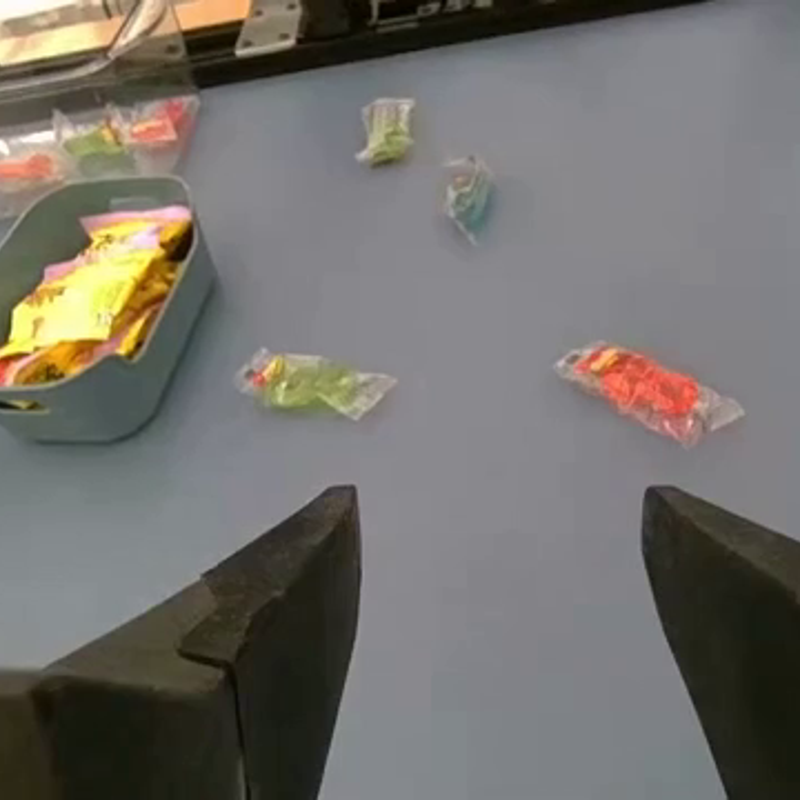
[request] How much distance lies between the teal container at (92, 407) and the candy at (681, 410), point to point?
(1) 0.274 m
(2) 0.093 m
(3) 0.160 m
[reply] (1) 0.274 m
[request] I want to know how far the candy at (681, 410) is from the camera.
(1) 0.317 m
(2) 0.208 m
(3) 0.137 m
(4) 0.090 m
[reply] (1) 0.317 m
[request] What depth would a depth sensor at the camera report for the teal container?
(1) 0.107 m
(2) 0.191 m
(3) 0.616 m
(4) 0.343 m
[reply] (4) 0.343 m
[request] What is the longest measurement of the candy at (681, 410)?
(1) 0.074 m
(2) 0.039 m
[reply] (1) 0.074 m
